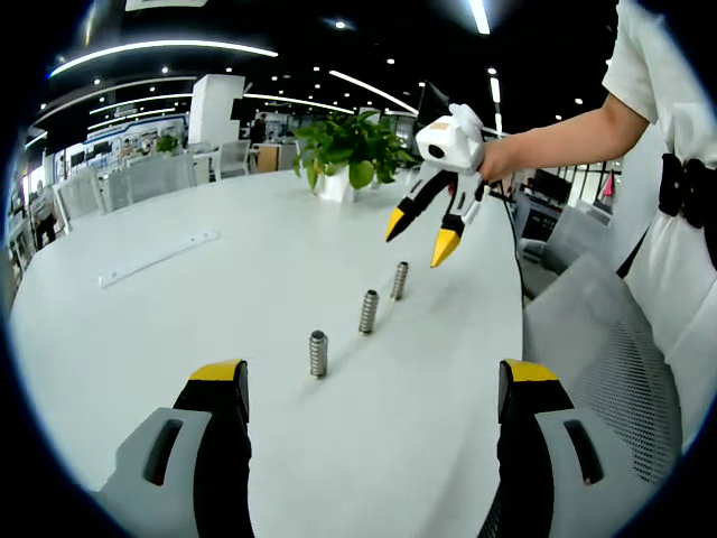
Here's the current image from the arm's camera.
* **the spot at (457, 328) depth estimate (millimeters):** 297
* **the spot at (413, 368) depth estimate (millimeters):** 235
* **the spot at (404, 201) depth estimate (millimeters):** 315
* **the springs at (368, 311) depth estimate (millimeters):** 252
